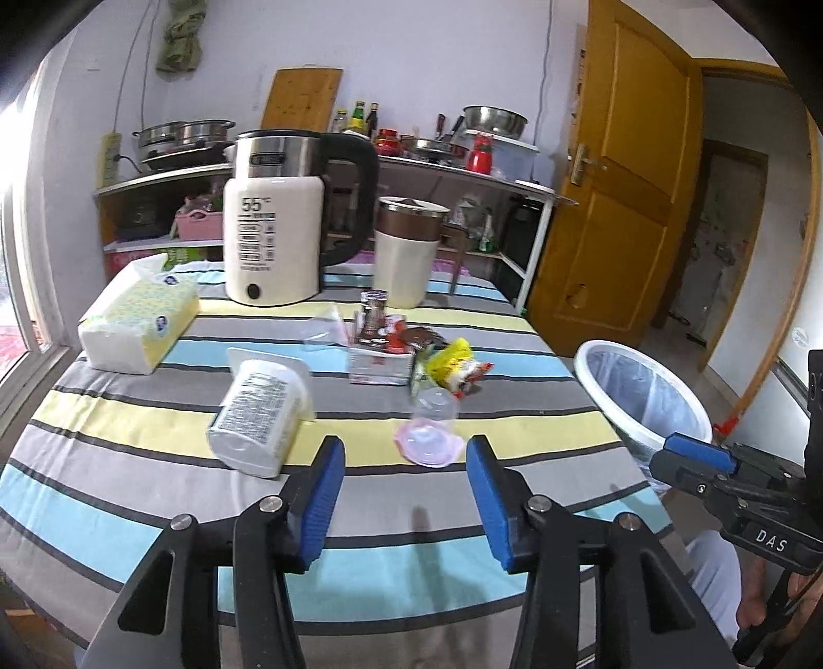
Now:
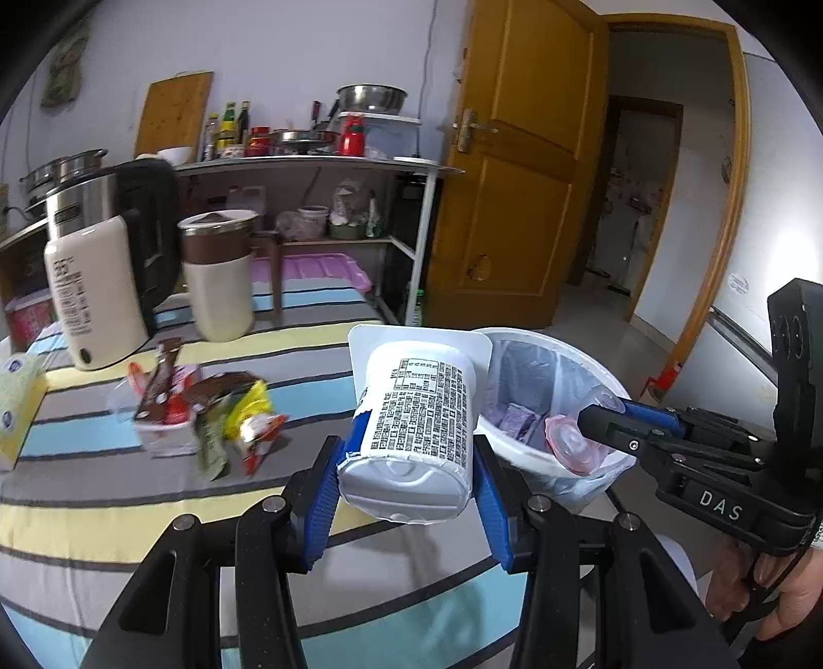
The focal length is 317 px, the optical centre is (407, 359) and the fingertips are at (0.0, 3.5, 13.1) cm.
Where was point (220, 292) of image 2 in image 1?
[412, 265]
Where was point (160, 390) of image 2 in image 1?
[378, 326]
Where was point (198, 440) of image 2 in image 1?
[410, 373]
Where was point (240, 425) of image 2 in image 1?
[452, 366]
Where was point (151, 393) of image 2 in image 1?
[372, 326]
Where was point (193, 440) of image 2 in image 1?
[406, 372]
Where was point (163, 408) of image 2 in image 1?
[384, 340]
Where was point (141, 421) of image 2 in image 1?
[364, 345]
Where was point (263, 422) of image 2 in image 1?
[474, 366]
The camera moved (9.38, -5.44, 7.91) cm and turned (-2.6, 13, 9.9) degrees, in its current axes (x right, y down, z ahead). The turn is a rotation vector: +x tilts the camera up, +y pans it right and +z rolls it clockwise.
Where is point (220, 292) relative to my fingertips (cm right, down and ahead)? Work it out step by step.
Same point in image 1: (412, 265)
Lens distortion: too large to triangulate
Depth by eye ≈ 28.4 cm
Right of the camera ≈ -19.5 cm
Down from the camera ≈ -7.0 cm
From the fingertips = (right, down, depth) - fingertips = (-19.5, -7.0, 28.4) - (0.0, 3.5, 13.1) = (-19.5, -10.5, 15.3) cm
Would the fingertips close on that exact spot? no
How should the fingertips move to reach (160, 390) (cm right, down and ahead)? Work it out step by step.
Same point in image 1: (378, 326)
Lens distortion: too large to triangulate
Depth by eye ≈ 18.3 cm
Right of the camera ≈ -18.6 cm
Down from the camera ≈ 2.4 cm
From the fingertips = (right, down, depth) - fingertips = (-18.6, 2.4, 18.3) - (0.0, 3.5, 13.1) = (-18.6, -1.1, 5.2) cm
Would the fingertips close on that exact spot? no
